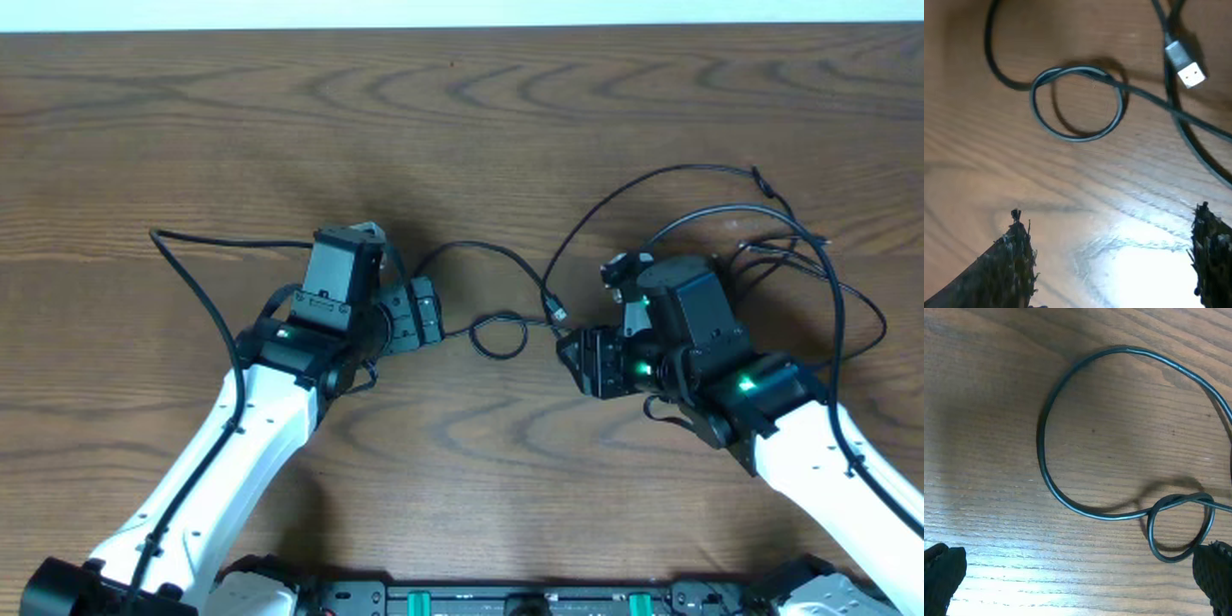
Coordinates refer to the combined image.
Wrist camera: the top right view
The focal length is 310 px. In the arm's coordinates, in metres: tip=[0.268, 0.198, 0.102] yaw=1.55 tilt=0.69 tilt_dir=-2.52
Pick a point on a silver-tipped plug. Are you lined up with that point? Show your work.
Silver-tipped plug: pixel (1187, 65)
Where the gripper would land if lowered straight down: (1180, 208)
Offset right in the image ≈ 0.009 m
Offset up in the image ≈ 0.087 m
Image right, in the arm's axes = (cos(yaw), sin(yaw)) = (cos(1.55), sin(1.55)) = (0.021, 1.000)
Image up, in the arm's axes = (-sin(yaw), cos(yaw)) = (-1.000, 0.021)
Move = offset right * image right + offset up * image up = 0.009 * (0.021, 1.000) + 0.087 * (-1.000, 0.021) = (-0.087, 0.011) m
Target = tip + move = (0.268, 0.198) + (-0.087, 0.011) = (0.181, 0.209) m
Length of the move = sqrt((-0.087)^2 + 0.011^2) = 0.088 m
Lined up (within 0.02 m)? 0.088 >= 0.02, so no
